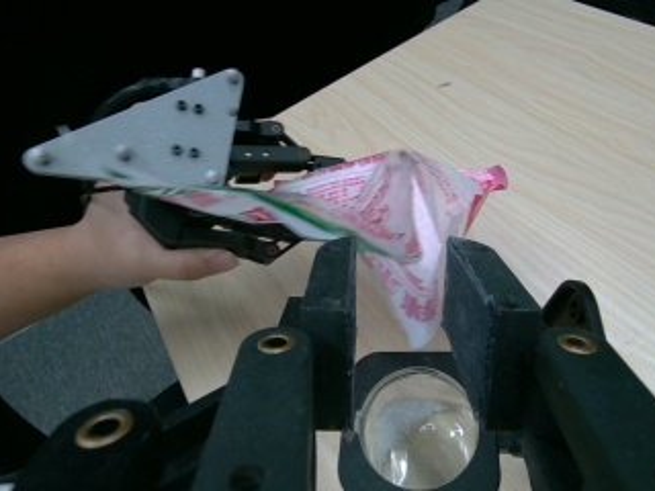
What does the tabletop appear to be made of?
The tabletop appears to be made of light-coloured wood or a wood-effect material.
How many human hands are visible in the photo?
One human hand is visible.
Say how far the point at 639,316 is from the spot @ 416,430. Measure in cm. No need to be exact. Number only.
19
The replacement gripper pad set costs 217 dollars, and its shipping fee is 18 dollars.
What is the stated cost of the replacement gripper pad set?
217 dollars
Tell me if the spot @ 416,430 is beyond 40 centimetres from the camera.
No
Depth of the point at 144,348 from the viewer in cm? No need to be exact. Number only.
116
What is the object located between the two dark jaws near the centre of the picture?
It is a crumpled piece of white and pink printed plastic packaging.
